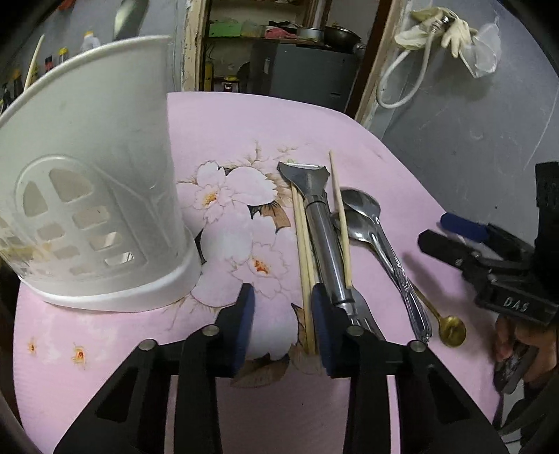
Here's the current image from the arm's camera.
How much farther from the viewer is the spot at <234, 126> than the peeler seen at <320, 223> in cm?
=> Just about 8.6 cm.
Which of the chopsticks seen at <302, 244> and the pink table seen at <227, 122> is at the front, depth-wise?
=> The chopsticks, by the look of it.
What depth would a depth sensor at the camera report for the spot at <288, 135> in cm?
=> Around 26.1 cm.
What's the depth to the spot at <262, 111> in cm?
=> Depth: 29.6 cm.
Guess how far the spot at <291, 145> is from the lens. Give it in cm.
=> I'd say 24.6 cm.
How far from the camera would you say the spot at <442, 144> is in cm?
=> Roughly 55.6 cm from the viewpoint.
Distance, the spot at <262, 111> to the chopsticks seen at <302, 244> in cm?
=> They're about 24.8 cm apart.
